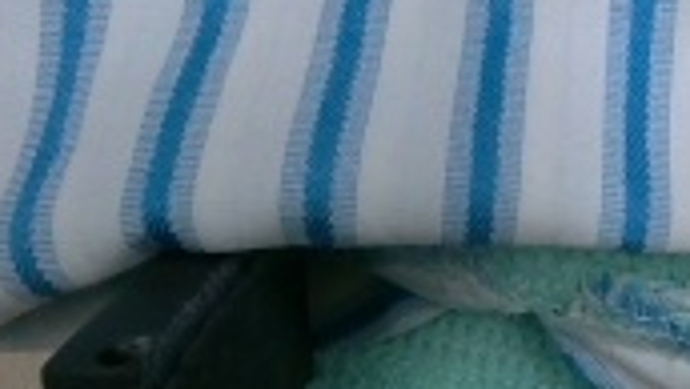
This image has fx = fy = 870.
In the actual world, the spot at pixel x=647, y=314 is how far from the spot at pixel x=118, y=246 in centimetres?
Answer:
around 5.3 centimeters
Checking: how far is the spot at pixel x=94, y=142 from the spot at pixel x=134, y=338 in centimetres?
Answer:
around 2.0 centimeters
Give the depth of the spot at pixel x=647, y=314 relative to the camera. Measure in centimetres.
Answer:
around 8.9 centimeters
